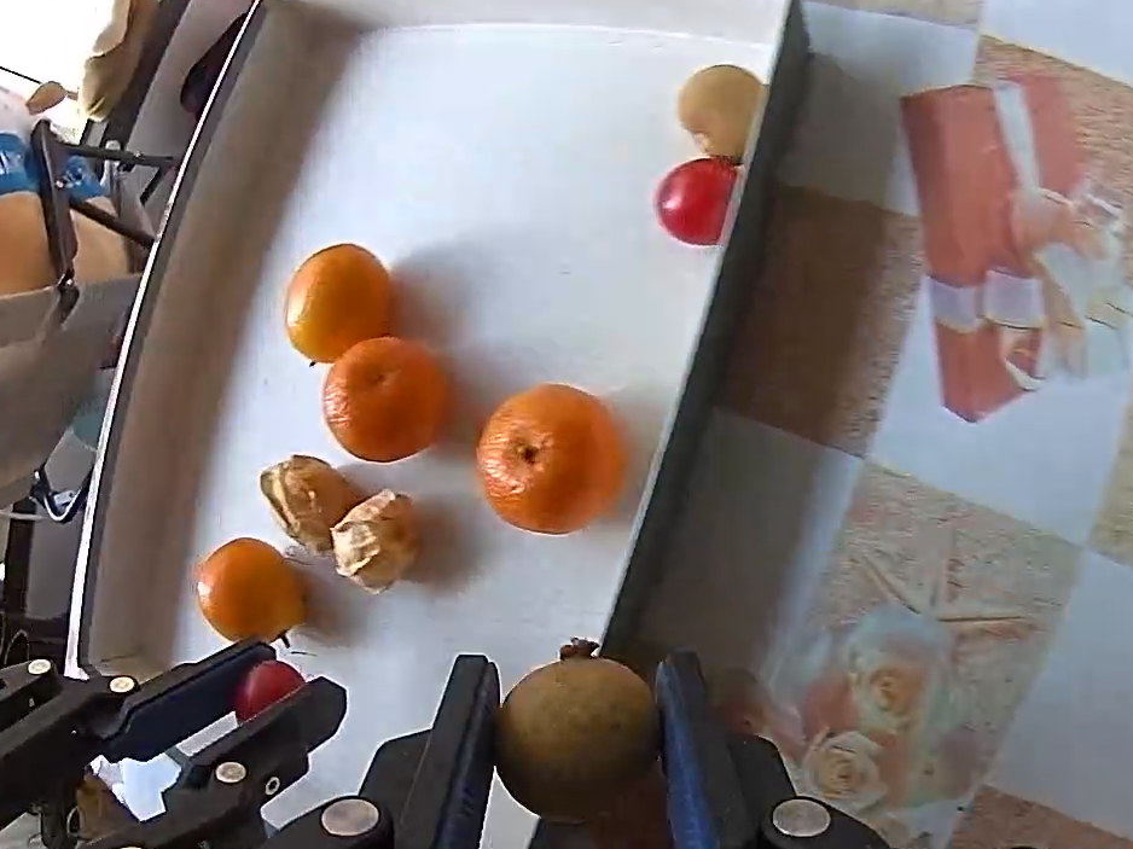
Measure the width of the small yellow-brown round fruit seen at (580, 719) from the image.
Around 2.7 centimeters
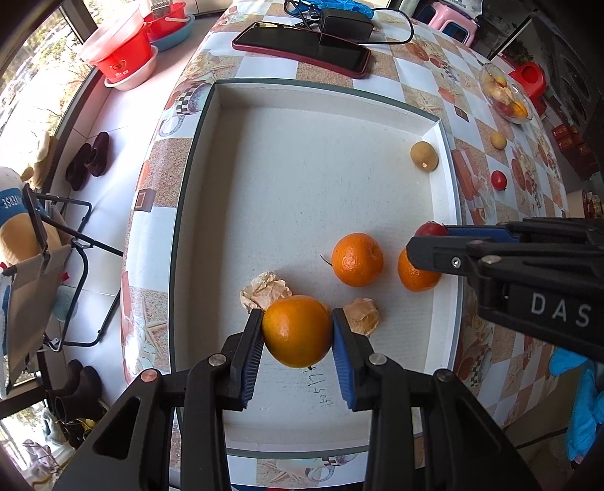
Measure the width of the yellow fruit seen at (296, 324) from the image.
Around 3.1 centimeters
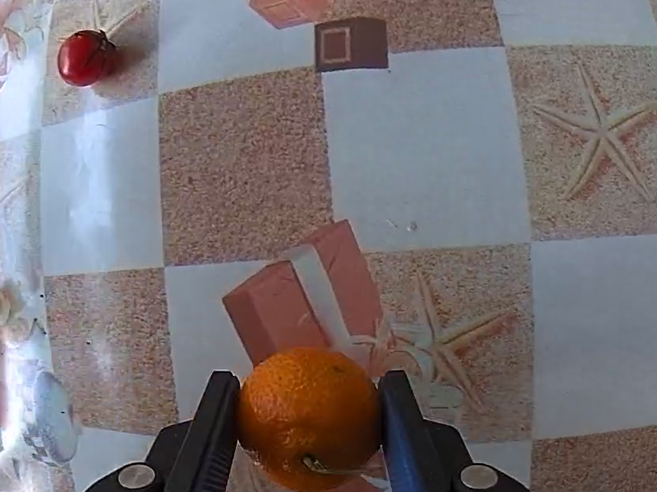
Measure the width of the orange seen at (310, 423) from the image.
Around 3.1 centimeters
